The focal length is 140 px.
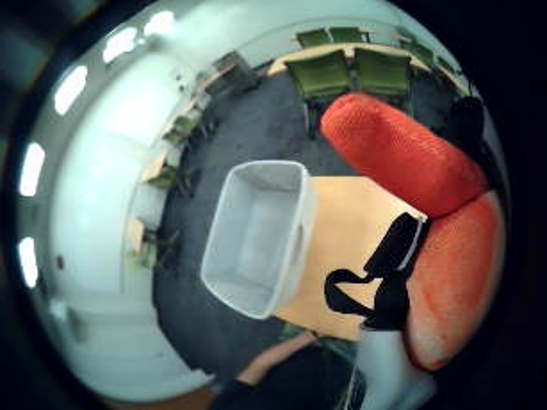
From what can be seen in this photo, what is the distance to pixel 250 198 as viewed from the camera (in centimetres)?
47.3

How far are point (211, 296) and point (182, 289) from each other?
0.564 metres

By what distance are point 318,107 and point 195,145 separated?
2.203 meters

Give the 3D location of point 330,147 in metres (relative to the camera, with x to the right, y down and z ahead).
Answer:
(0.548, -0.528, 1.211)

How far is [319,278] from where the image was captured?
34.9 cm

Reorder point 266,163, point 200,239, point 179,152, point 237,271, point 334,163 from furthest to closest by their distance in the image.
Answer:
1. point 179,152
2. point 200,239
3. point 334,163
4. point 237,271
5. point 266,163

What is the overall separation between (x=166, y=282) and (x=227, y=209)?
2.243m

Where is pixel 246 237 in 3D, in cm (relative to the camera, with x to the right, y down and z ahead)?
(-8.9, 11.5, 46.5)

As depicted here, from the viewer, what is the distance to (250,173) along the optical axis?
1.309 ft

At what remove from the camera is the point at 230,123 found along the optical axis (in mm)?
1978

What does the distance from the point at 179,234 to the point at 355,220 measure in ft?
6.953

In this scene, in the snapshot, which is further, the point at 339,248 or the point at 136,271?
the point at 136,271

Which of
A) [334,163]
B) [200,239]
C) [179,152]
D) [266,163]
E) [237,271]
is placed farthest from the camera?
[179,152]

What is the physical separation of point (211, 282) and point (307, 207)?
0.325 metres

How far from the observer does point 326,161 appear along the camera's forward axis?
1.190m

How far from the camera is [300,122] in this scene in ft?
4.719

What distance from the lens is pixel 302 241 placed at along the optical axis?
0.315 m

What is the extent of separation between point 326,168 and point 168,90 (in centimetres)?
342.8

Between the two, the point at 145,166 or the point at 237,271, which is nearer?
the point at 237,271

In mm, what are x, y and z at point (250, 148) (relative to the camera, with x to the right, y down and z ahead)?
(-268, -698, 1613)

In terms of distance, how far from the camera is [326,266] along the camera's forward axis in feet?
1.154

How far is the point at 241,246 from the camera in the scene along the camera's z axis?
1.506ft

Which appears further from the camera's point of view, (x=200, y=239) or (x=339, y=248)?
(x=200, y=239)
